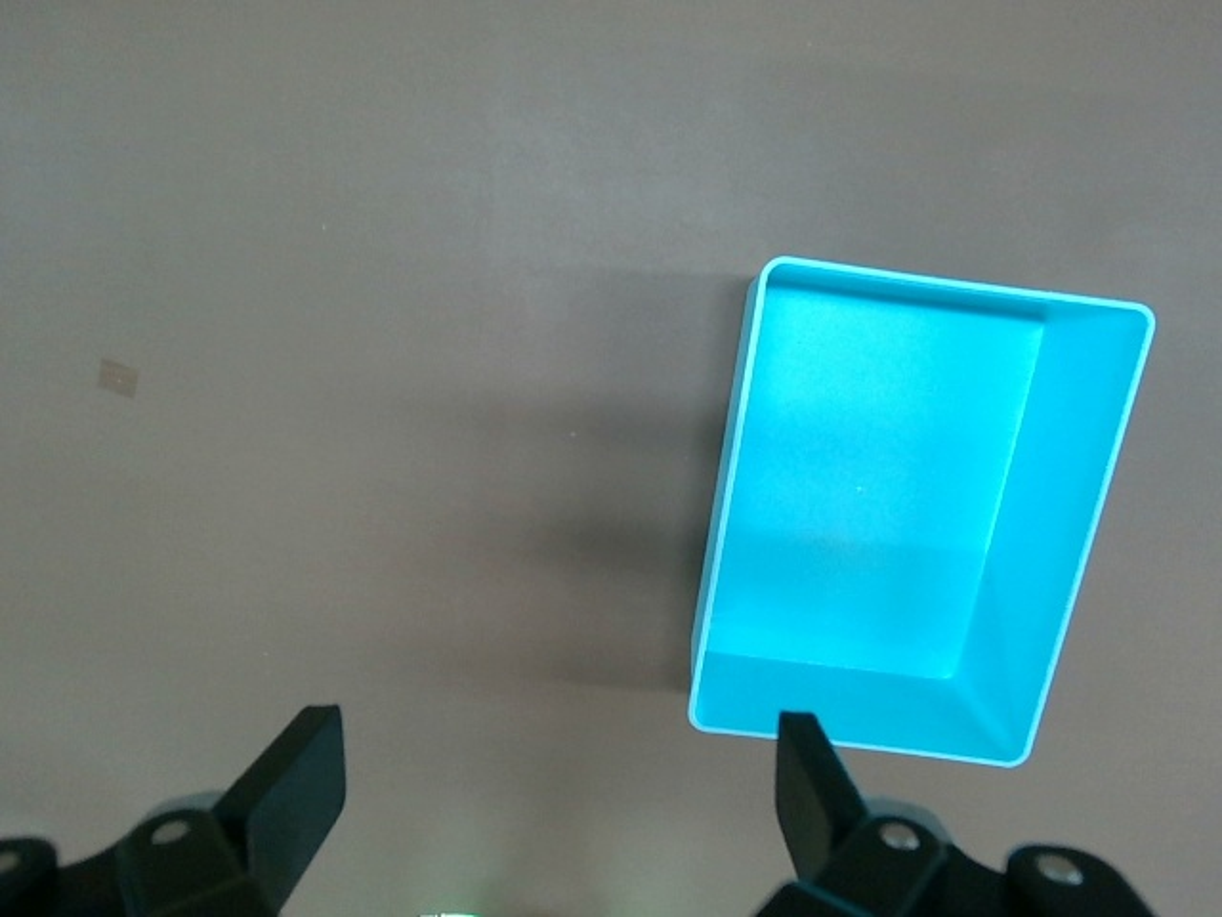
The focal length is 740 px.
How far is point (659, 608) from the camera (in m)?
0.597
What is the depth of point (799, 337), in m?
0.542
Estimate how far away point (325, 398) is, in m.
0.562
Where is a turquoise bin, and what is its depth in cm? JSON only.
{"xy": [927, 425], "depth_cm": 55.5}
